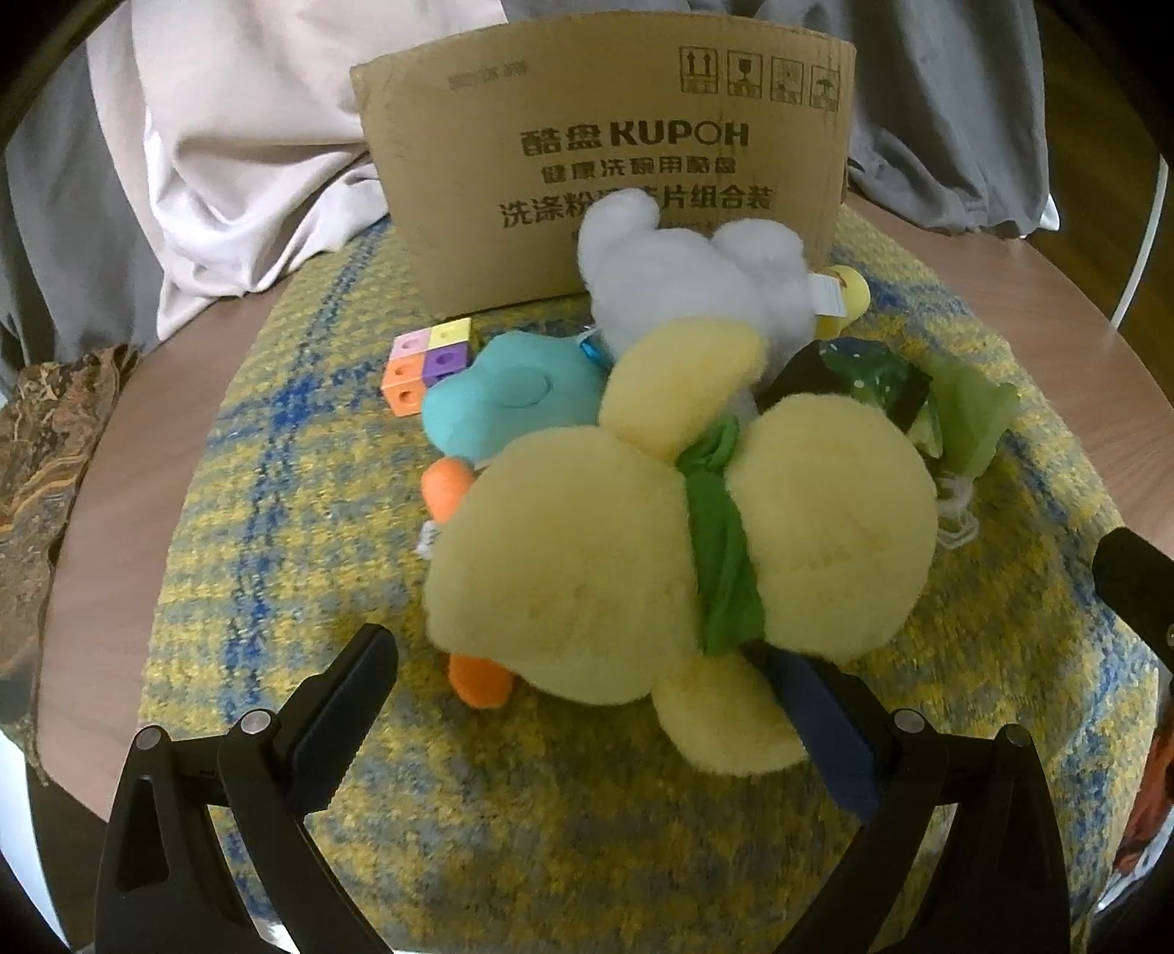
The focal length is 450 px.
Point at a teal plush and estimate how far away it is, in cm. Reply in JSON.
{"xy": [527, 382], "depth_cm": 15.8}
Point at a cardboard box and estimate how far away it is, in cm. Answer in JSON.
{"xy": [499, 130], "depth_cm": 14.3}
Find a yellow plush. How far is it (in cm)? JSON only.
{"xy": [560, 574], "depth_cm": 8.3}
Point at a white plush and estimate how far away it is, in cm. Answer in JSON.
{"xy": [646, 276], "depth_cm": 13.7}
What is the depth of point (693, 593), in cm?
8.6
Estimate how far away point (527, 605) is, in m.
0.083
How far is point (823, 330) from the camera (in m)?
0.170
